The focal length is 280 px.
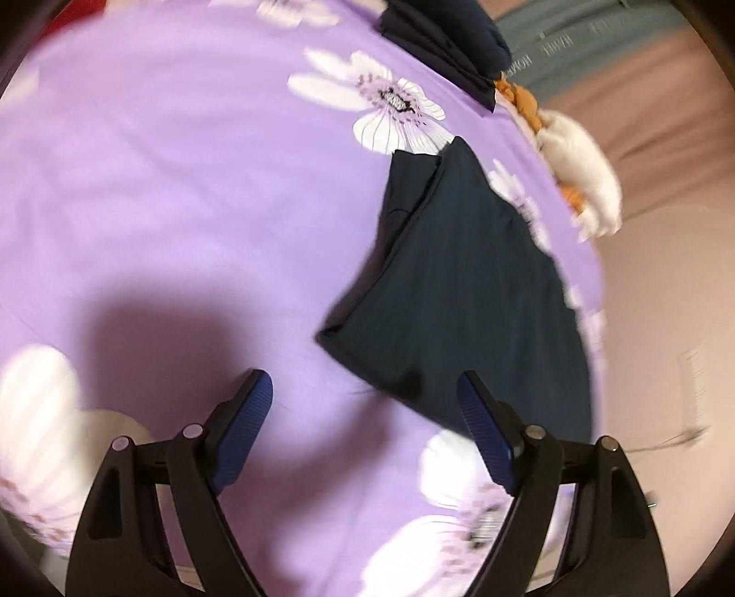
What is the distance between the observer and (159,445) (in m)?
0.062

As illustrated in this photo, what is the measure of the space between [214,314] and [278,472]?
0.247 ft

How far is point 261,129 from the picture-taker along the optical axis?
15.3 cm

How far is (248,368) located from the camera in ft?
0.368

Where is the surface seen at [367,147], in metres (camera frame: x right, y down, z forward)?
(0.000, -0.130, 0.214)

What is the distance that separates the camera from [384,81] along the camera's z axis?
0.281 meters

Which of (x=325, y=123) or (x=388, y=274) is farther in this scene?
(x=325, y=123)

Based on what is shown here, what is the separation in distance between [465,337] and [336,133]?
18.3cm

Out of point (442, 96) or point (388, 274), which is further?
point (442, 96)

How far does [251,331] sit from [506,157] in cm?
61.8

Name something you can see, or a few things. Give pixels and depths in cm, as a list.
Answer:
- plush toy [583, 170]: 59.7 cm
- purple flowered sheet [183, 206]: 11.2 cm
- folded dark garment [459, 298]: 19.1 cm

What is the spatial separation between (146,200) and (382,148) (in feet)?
0.643

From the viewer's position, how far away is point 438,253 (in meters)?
0.191

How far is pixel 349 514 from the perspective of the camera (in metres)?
0.114

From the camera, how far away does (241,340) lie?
114 millimetres

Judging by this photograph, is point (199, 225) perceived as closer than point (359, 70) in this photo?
Yes

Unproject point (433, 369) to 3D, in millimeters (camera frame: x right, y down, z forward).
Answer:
(39, 41, 160)

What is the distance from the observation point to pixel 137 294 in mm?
89
